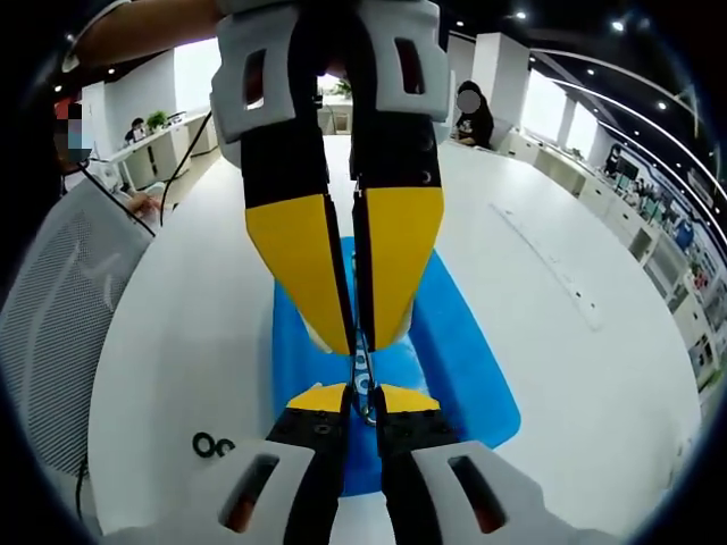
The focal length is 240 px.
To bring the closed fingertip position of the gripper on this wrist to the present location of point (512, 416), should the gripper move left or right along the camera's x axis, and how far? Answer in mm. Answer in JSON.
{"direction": "right", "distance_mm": 75}

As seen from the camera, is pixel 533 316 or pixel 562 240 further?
pixel 562 240

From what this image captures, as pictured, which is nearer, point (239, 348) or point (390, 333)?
point (390, 333)

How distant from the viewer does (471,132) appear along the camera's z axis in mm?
1686

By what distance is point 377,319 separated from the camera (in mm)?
68

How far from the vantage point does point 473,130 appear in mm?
1664

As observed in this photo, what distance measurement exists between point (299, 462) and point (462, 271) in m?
0.243

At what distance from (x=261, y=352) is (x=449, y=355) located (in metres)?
0.139

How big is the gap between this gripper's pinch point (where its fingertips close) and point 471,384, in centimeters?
6.5

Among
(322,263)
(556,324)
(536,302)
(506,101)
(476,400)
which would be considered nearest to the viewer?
(322,263)

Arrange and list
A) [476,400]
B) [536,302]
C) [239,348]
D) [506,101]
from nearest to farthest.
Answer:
[476,400] < [239,348] < [536,302] < [506,101]

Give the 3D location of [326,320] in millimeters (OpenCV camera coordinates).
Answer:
(-11, 12, 65)

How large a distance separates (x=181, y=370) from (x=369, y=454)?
0.156 metres

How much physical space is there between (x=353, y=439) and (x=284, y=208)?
140 mm

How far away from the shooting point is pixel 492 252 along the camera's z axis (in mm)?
282

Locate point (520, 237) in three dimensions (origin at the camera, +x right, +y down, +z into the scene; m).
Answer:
(0.247, -0.063, 0.319)

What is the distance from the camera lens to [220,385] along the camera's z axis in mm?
141

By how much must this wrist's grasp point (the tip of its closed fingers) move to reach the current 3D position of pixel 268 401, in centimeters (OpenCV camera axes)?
(-7.0, 2.3, 1.5)

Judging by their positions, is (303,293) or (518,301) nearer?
(303,293)

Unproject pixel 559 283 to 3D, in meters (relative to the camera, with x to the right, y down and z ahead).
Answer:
(0.269, 0.008, 0.252)

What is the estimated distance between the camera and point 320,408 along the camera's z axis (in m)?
0.080

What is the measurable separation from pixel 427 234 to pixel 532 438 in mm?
190

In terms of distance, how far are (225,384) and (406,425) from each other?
14.0 centimetres

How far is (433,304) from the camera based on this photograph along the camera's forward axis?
18.1cm

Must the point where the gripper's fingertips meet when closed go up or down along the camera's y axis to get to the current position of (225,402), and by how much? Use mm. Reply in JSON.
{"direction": "down", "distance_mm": 27}

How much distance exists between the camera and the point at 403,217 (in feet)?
0.194

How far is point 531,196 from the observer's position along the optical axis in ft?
1.539
